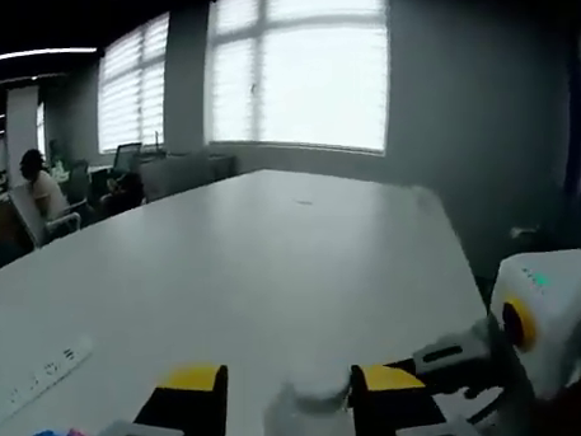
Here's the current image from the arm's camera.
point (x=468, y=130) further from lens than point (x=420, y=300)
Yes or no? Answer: yes
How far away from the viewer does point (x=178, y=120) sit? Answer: 296 cm
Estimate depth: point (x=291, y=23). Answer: 207 cm
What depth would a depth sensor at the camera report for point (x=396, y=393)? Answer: 7 cm
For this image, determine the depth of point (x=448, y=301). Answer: 45 cm
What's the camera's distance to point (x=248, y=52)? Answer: 238 cm
